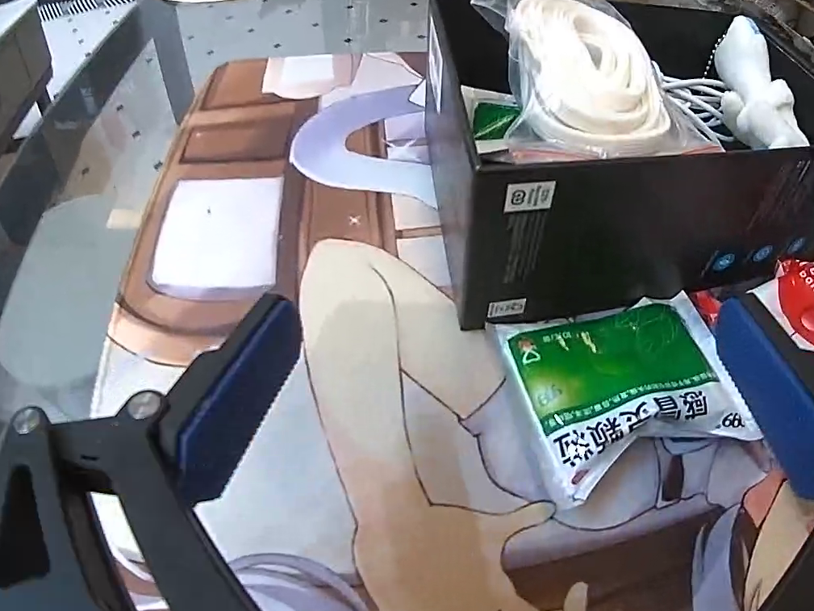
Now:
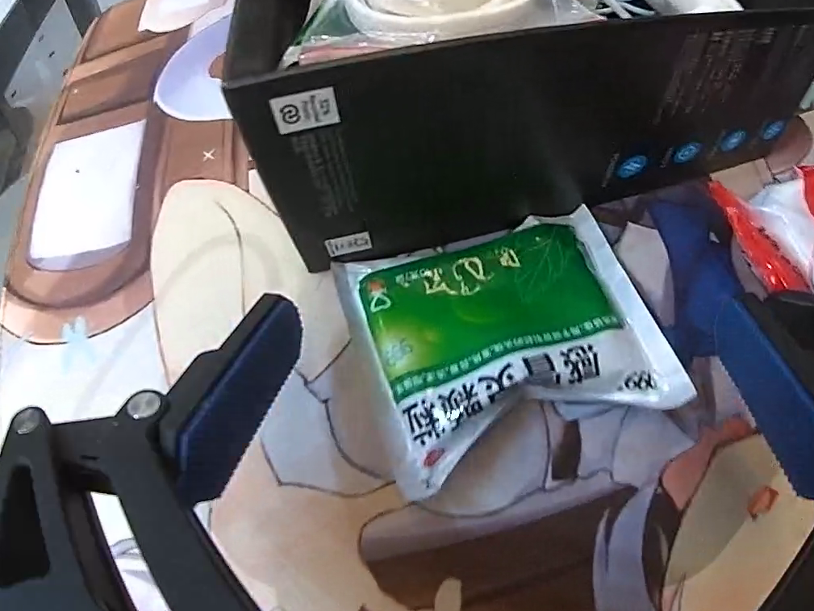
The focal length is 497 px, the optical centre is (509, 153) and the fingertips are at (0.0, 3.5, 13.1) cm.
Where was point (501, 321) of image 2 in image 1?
[632, 373]
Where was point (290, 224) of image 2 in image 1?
[470, 287]
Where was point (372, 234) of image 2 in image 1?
[527, 301]
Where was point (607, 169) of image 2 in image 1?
[706, 263]
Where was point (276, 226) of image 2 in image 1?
[426, 289]
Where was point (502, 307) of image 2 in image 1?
[630, 362]
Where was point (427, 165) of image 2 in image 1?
[591, 249]
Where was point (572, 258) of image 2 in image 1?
[679, 330]
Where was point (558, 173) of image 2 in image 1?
[669, 266]
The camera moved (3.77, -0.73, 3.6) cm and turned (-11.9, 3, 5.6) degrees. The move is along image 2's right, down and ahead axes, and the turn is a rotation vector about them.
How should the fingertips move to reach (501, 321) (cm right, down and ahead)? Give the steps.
In image 1: (632, 373)
Lens distortion: too large to triangulate
Depth by eye ~ 11.8 cm
Right of the camera ~ -0.2 cm
Down from the camera ~ 4.2 cm
Offset = (right, down, depth) - fingertips = (-0.2, 4.2, 11.8) - (0.0, 3.5, 13.1) = (-0.2, 0.7, -1.3) cm
Would closing now pinch that exact spot? yes
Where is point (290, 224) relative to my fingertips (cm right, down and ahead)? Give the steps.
In image 1: (470, 287)
Lens distortion: too large to triangulate
Depth by eye ~ 11.4 cm
Right of the camera ~ -5.4 cm
Down from the camera ~ 1.8 cm
Offset = (right, down, depth) - fingertips = (-5.4, 1.8, 11.4) - (0.0, 3.5, 13.1) = (-5.4, -1.7, -1.7) cm
Would closing now pinch that exact spot? no
